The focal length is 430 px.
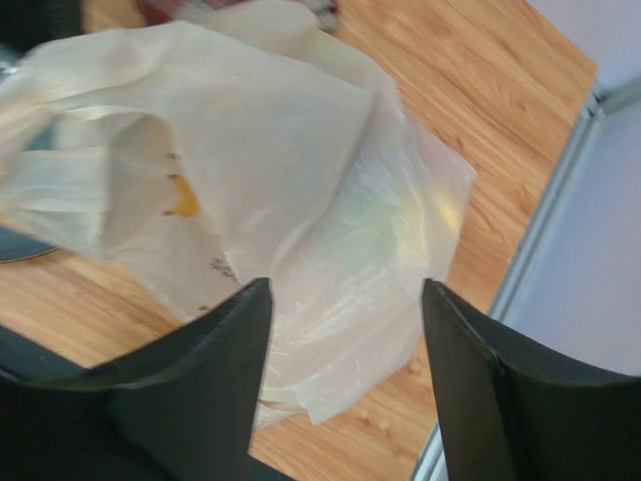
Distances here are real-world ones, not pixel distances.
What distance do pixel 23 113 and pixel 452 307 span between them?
0.22 metres

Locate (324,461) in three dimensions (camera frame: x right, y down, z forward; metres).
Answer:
(0.005, 0.235, 0.456)

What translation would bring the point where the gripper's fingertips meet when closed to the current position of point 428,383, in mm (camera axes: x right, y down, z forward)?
(117, 151, 345)

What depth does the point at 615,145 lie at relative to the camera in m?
0.59

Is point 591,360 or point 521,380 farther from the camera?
point 591,360

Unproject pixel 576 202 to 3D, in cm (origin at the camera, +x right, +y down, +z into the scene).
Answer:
(37.0, -5.5, 59.5)

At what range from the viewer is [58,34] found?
22.2cm

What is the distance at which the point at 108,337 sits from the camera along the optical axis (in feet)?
1.38

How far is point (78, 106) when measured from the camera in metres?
0.23

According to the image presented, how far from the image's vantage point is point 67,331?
1.351 ft

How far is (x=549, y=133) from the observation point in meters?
0.58

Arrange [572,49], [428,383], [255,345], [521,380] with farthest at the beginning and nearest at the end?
[572,49]
[428,383]
[255,345]
[521,380]

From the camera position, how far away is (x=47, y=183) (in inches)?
8.97

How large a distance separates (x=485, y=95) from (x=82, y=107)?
1.617 feet

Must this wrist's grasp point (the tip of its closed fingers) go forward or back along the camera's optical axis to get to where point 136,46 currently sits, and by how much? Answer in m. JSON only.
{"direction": "forward", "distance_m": 0.101}

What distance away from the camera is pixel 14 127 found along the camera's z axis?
0.708 ft

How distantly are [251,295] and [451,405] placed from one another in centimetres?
6.2

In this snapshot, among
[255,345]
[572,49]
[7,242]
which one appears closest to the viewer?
[255,345]

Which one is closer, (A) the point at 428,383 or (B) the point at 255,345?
(B) the point at 255,345

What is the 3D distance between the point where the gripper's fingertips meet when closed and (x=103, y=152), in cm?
16.5

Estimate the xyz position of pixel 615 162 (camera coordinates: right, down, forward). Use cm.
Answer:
(41.5, -10.9, 57.3)

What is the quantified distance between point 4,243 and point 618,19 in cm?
76.6

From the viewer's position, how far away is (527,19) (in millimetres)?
596

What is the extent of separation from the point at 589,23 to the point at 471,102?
0.23 metres

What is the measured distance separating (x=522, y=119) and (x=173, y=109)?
0.48 meters

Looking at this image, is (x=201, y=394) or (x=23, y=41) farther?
(x=23, y=41)

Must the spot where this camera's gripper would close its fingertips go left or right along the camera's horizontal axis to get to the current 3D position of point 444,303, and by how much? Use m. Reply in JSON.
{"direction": "right", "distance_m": 0.025}
